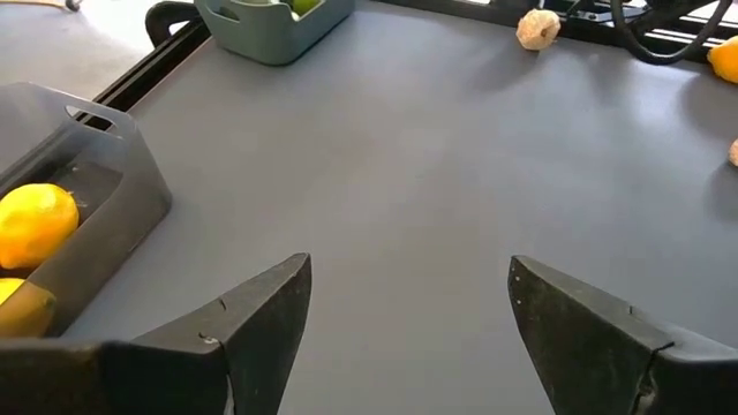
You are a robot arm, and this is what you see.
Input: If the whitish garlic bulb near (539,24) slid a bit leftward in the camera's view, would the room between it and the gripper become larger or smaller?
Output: Smaller
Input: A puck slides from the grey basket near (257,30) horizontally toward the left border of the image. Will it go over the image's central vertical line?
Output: No
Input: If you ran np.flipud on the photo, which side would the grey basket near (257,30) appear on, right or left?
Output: Left
